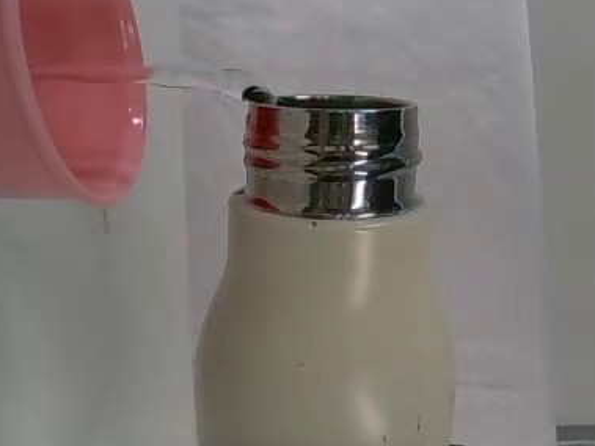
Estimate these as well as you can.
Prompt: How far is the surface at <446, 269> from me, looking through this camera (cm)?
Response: 55.4 cm

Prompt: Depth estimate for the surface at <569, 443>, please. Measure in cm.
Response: 74.5 cm

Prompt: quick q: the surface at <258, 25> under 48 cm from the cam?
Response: no

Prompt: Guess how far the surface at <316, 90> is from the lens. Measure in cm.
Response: 59.0 cm

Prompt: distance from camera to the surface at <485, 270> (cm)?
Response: 55.1 cm

